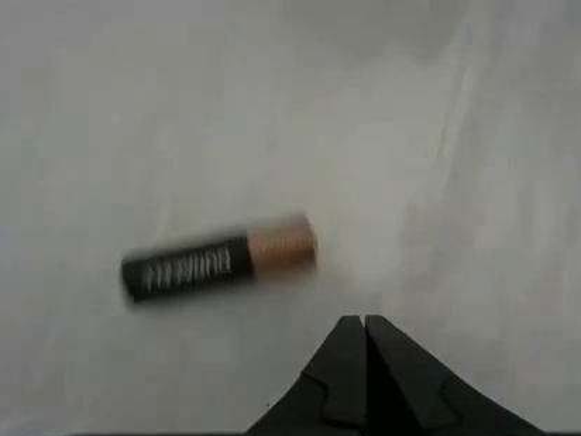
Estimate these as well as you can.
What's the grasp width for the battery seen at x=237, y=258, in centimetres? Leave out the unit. 1.2
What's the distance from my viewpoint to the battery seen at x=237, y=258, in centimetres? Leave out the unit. 11.9
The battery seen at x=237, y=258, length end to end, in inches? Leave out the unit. 2.0
